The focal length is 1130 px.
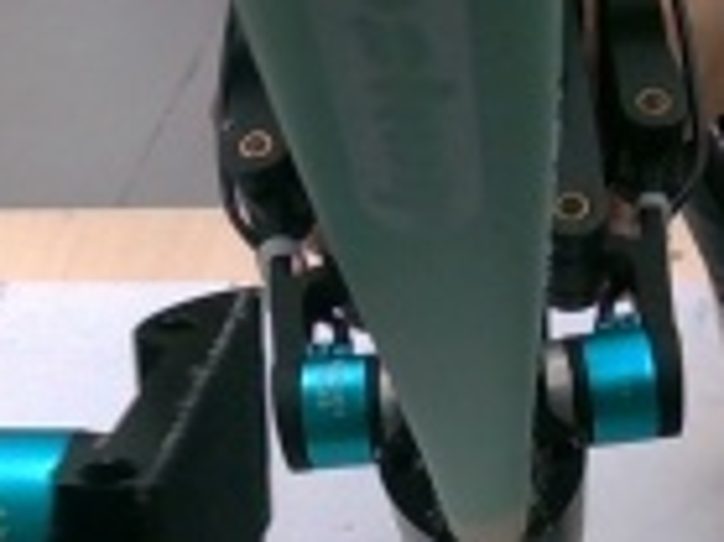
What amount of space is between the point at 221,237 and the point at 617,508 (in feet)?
0.99

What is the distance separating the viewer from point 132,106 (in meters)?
2.17

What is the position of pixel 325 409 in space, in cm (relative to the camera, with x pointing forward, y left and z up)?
(15.7, 0.5, -1.9)

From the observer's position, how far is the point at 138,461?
77mm

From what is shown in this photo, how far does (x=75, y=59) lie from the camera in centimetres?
236.0

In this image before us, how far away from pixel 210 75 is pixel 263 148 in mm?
2129

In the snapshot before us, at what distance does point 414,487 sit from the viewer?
15.0 cm

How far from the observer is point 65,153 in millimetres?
2034

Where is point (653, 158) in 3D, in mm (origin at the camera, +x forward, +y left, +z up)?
(173, -45, 17)

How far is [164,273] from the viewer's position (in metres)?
0.63

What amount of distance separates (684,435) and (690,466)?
0.063ft

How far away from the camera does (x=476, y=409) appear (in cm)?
10.6

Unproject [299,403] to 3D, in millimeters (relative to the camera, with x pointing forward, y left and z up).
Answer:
(158, 8, -19)

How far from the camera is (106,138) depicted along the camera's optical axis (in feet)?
6.80

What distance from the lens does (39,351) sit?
0.56 metres
